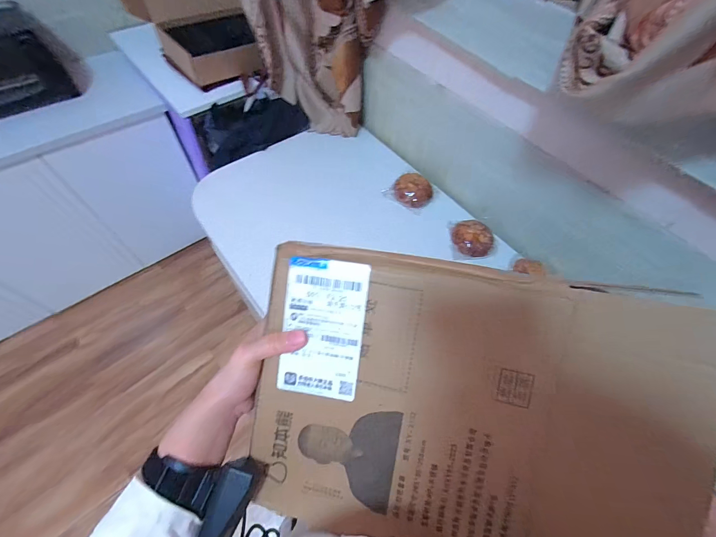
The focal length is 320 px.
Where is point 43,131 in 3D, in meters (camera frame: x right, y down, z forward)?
(-0.977, -0.424, 1.006)

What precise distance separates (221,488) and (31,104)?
1.356 m

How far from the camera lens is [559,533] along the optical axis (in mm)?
251

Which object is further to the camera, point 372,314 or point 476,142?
point 476,142

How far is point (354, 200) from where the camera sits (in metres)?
0.966

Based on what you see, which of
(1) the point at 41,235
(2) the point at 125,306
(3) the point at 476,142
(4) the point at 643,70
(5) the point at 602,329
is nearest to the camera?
(5) the point at 602,329

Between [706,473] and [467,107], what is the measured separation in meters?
0.754

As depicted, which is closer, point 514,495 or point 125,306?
point 514,495

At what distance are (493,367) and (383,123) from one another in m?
0.881

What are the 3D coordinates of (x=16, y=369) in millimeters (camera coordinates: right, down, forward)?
(-1361, 401, 1290)

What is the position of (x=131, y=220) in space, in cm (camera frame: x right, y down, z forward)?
(-93.5, -19.9, 134.0)

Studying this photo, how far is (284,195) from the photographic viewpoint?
3.139ft

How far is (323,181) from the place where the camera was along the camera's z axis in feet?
3.260

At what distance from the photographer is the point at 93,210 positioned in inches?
48.06

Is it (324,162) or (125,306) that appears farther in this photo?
(125,306)

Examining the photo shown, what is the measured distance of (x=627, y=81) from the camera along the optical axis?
1.244 ft

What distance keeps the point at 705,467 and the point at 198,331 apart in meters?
1.596

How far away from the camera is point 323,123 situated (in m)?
1.135

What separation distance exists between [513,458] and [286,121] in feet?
3.526

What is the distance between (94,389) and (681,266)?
1.858 metres

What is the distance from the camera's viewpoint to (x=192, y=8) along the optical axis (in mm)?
1042

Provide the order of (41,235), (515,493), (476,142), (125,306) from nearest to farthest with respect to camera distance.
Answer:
(515,493) < (476,142) < (41,235) < (125,306)

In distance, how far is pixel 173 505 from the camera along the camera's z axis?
0.896 ft
